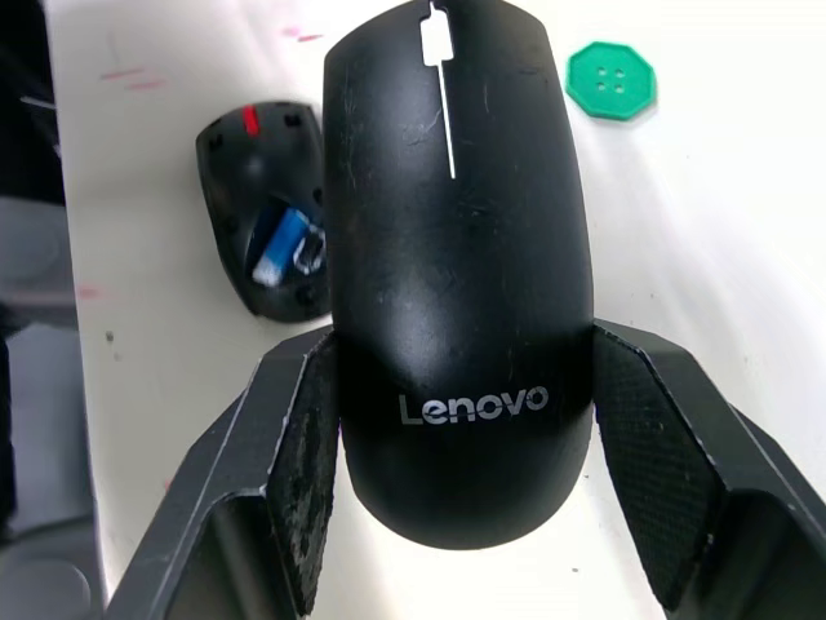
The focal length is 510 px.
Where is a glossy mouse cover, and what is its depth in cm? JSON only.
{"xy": [460, 277], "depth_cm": 8.5}
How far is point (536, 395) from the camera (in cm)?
8.4
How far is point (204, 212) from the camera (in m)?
0.24
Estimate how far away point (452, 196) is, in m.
0.09
